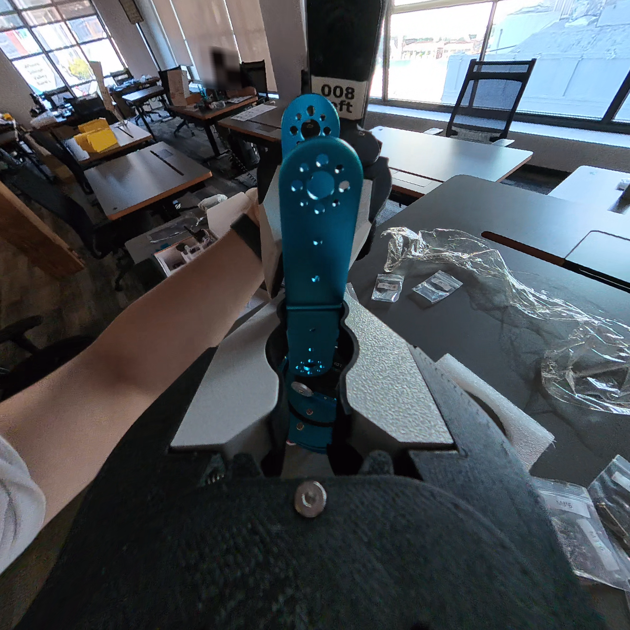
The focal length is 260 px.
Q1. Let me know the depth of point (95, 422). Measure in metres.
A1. Around 0.223 metres.

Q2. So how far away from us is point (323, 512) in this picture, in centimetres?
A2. Around 4.9 centimetres.

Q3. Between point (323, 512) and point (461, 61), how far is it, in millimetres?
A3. Around 4200 millimetres.

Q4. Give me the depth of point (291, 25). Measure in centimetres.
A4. Around 374.7 centimetres.

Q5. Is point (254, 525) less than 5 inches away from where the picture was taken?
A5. Yep.

